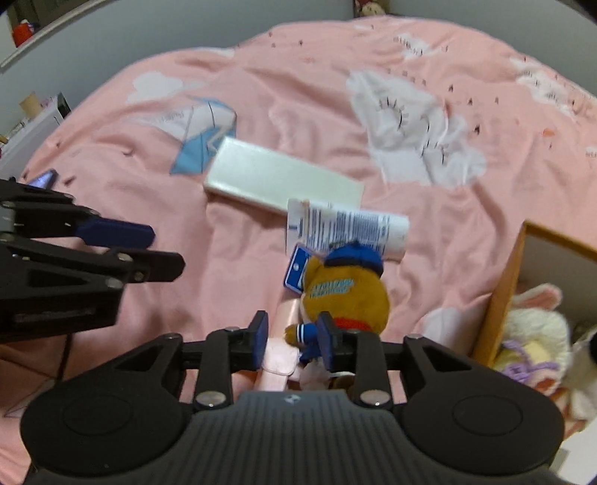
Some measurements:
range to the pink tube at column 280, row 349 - 0.177 m
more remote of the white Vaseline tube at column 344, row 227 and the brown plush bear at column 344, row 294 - the white Vaseline tube
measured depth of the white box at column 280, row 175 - 0.267 m
